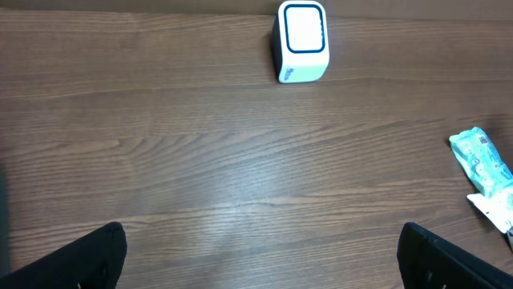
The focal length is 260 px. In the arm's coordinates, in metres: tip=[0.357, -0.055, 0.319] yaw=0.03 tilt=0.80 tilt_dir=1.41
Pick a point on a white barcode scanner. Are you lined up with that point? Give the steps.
White barcode scanner: at (300, 29)
Going straight down, the gripper lands at: (216, 234)
Gap right in the picture: about 0.121 m
Gap up in the picture: about 0.336 m
Picture right, in the arm's axes = (cos(yaw), sin(yaw)) = (cos(0.03), sin(0.03)) = (1.000, 0.030)
Picture up, in the arm's axes = (-sin(yaw), cos(yaw)) = (-0.030, 1.000)
Move = gap right * picture right + gap up * picture up = 0.121 * (1.000, 0.030) + 0.336 * (-0.030, 1.000) = (0.111, 0.340) m
New position = tip + move = (0.357, -0.055) + (0.111, 0.340) = (0.468, 0.285) m
Length of the move = sqrt(0.111^2 + 0.340^2) = 0.358 m
Lined up (within 0.02 m)? 0.358 >= 0.02, so no
